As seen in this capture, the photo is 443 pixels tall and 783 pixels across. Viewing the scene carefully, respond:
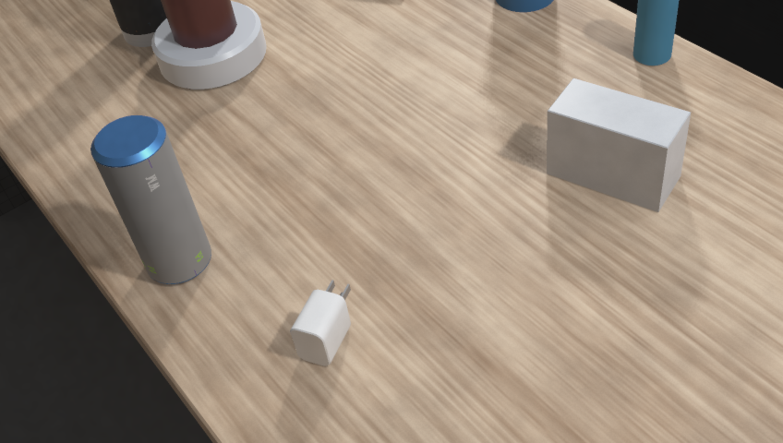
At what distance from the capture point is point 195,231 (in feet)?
2.27

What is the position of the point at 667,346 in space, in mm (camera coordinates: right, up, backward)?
(189, -86, -625)

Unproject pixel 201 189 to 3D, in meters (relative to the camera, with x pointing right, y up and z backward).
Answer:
(-0.163, 0.027, -0.787)

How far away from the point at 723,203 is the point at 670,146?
0.08 meters

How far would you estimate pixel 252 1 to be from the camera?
984 millimetres

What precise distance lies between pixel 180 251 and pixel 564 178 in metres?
0.31

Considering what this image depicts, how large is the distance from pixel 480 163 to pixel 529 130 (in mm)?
58

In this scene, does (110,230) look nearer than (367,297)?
No

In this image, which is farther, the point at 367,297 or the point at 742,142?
the point at 742,142

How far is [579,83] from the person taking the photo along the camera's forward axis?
721mm

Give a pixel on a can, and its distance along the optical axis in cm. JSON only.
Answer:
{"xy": [152, 197], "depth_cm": 64.5}

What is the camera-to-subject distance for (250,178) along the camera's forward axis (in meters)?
0.79

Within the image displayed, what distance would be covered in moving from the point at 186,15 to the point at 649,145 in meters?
0.44

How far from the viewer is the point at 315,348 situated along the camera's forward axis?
2.071 feet

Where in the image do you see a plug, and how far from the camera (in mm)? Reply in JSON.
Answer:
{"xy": [321, 326], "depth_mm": 623}

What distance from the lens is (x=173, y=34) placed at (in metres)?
0.88

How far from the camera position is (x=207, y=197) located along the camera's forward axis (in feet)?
2.56

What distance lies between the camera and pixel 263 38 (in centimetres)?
90.4

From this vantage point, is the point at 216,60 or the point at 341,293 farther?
the point at 216,60
